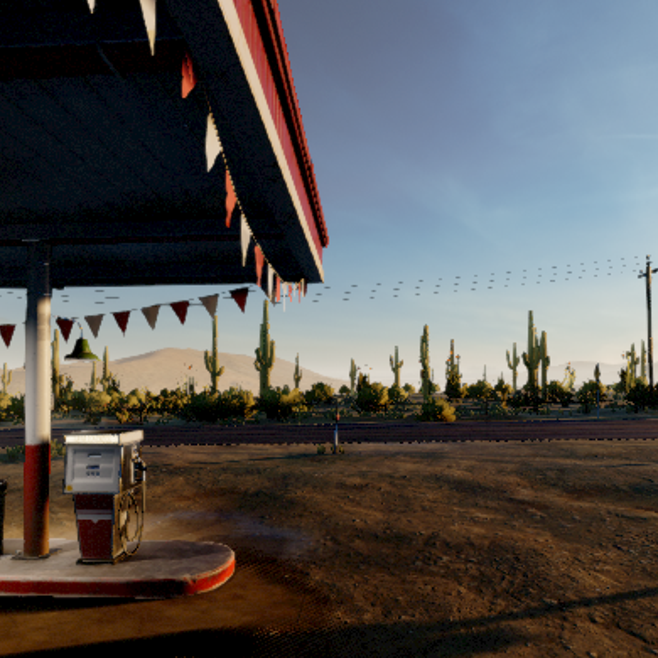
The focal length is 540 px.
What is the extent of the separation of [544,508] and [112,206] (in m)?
8.01

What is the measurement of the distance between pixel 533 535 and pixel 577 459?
6.31m

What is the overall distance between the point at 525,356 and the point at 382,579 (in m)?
44.7

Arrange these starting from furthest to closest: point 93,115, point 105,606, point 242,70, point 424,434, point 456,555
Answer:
point 424,434 → point 456,555 → point 105,606 → point 93,115 → point 242,70

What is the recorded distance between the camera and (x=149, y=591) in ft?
18.3

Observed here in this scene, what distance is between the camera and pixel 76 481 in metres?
6.14

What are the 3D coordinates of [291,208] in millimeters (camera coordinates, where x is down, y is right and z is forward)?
(-1151, -372, 5372)

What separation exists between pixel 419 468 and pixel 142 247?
7.74 m

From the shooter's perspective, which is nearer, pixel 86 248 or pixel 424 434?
pixel 86 248

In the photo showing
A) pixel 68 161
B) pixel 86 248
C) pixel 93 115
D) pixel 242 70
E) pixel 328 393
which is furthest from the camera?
pixel 328 393

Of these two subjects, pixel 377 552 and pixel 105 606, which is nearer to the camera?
pixel 105 606

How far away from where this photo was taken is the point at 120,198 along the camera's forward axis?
593 centimetres

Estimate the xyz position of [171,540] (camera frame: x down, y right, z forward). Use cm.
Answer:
(288, -213, 707)

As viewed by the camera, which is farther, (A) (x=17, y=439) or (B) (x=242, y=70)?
(A) (x=17, y=439)

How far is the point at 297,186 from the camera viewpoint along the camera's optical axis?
19.0 feet

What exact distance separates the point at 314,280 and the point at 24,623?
5996 millimetres

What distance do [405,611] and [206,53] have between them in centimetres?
503

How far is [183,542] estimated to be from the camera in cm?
699

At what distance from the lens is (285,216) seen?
563cm

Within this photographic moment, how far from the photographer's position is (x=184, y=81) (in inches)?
116

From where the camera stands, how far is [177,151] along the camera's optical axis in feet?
15.7

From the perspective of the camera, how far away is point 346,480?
11114 millimetres

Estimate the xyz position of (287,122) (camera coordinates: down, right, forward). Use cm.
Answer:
(-180, -37, 492)
